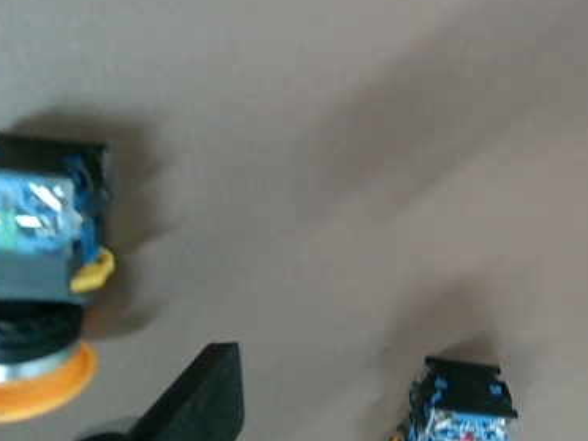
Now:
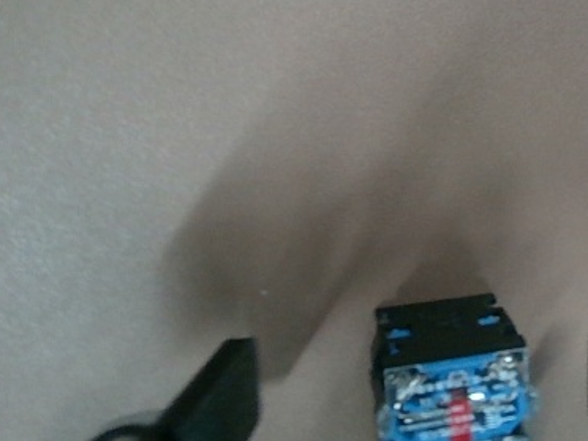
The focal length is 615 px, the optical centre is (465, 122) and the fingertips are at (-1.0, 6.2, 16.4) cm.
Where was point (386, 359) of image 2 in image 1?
[432, 400]
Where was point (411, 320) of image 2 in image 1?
[449, 375]
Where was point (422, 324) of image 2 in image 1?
[456, 381]
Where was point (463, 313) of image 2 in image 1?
[481, 379]
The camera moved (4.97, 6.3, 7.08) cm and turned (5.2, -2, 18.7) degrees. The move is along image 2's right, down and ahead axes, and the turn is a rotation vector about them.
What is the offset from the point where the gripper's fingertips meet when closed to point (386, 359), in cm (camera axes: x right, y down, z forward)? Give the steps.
Same point in image 1: (432, 400)
Lens distortion: small
With the camera's turn undone = (432, 400) rotated by (-5.2, 2, -18.7) degrees = (557, 462)
Shift in x = 557 - 386 = 171 px
Pixels from centre = 557 - 465 = 92 px
Depth = (focal length * move right - pixels from centre * move ahead) / shift = (615 * 4.97 - 92 * 7.08) / 171 = (3056.55 - 651.36) / 171 = 2405.19 / 171 = 14.1 cm
Right of the camera = (x - centre x) * depth / focal length = (386 - 465) * 14.1 / 615 = -1.8 cm
Down from the camera = (y - centre y) * depth / focal length = (359 - 122) * 14.1 / 615 = 5.4 cm
Offset = (right, down, depth) - fingertips = (-1.8, 5.4, 14.1) - (-1.0, 6.2, 16.4) = (-0.8, -0.8, -2.3) cm
Between the fingers? yes
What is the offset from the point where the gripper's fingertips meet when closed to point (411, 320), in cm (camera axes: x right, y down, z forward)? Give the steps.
Same point in image 1: (449, 375)
Lens distortion: small
With the camera's turn undone = (449, 375) rotated by (-5.2, 2, -18.7) degrees = (565, 430)
Shift in x = 565 - 411 = 154 px
Pixels from centre = 565 - 465 = 100 px
Depth = (focal length * move right - pixels from centre * move ahead) / shift = (615 * 4.97 - 100 * 7.08) / 154 = (3056.55 - 708) / 154 = 2348.55 / 154 = 15.3 cm
Right of the camera = (x - centre x) * depth / focal length = (411 - 465) * 15.3 / 615 = -1.3 cm
Down from the camera = (y - centre y) * depth / focal length = (320 - 122) * 15.3 / 615 = 4.9 cm
Offset = (right, down, depth) - fingertips = (-1.3, 4.9, 15.3) - (-1.0, 6.2, 16.4) = (-0.3, -1.3, -1.1) cm
Between the fingers? maybe
